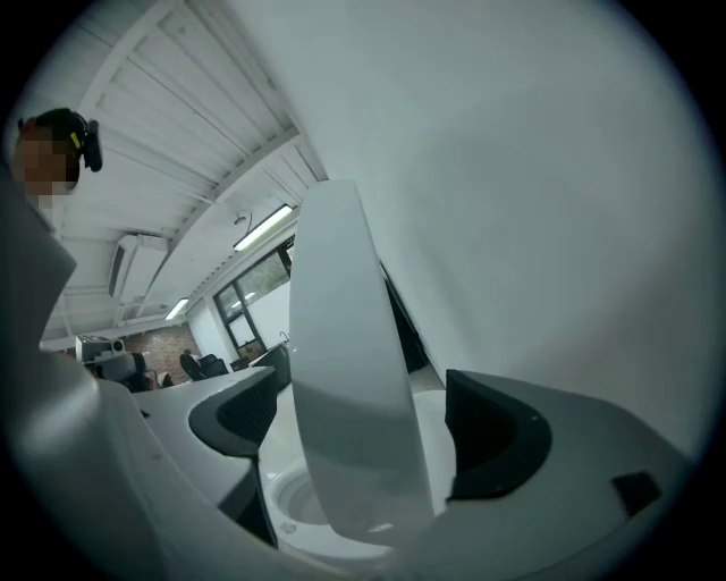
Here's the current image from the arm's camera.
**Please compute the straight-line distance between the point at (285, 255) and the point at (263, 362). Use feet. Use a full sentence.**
distance from the point at (285, 255) to the point at (263, 362) is roughly 7.6 ft

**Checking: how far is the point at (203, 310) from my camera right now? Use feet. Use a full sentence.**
The z-distance from the camera to the point at (203, 310) is 12.4 ft.

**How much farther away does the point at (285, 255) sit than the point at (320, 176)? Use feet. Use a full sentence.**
With the point at (320, 176) set to zero depth, the point at (285, 255) sits at 3.2 ft.

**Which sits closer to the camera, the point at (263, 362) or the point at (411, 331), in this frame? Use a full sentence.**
From the camera's viewpoint, the closer of the point at (263, 362) and the point at (411, 331) is the point at (411, 331).

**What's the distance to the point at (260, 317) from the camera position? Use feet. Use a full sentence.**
Along the camera's viewing axis, the point at (260, 317) is 12.9 ft out.

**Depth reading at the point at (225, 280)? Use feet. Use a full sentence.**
Looking through the camera, the point at (225, 280) is about 12.6 ft away.

